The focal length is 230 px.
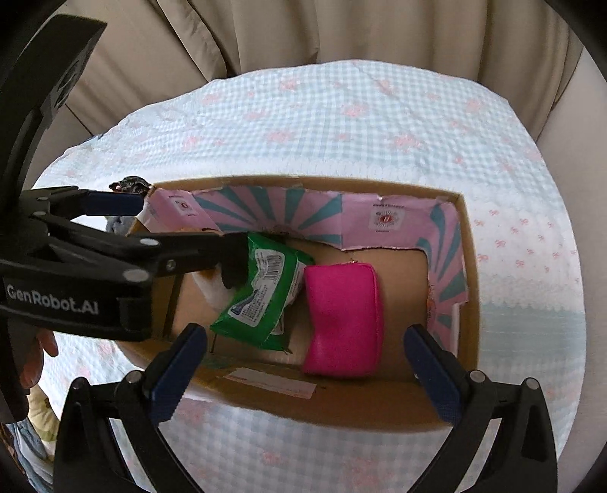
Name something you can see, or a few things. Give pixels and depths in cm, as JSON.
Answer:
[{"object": "pink pouch", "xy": [341, 318], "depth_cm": 17.5}]

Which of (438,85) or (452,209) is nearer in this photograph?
(452,209)

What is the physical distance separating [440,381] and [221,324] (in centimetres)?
17.1

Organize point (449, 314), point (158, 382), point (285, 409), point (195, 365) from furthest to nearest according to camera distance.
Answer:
point (449, 314), point (285, 409), point (195, 365), point (158, 382)

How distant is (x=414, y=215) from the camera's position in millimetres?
175

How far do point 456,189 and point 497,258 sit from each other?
109mm

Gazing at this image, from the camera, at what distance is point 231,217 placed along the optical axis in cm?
23.8

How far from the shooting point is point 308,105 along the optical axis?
366mm

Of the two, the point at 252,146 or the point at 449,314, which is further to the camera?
the point at 252,146

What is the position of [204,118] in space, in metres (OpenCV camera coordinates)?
(-0.228, -0.324, 0.426)

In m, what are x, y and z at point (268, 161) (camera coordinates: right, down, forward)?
(-0.053, -0.148, 0.325)

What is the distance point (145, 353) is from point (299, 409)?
5.00 inches

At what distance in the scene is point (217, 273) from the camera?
0.23 meters

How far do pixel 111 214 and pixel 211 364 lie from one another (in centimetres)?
14.6

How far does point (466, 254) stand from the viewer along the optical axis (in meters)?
0.13

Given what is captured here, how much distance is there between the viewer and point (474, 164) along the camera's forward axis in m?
0.26

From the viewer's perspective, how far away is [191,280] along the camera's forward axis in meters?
0.26

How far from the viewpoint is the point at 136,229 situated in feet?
0.66
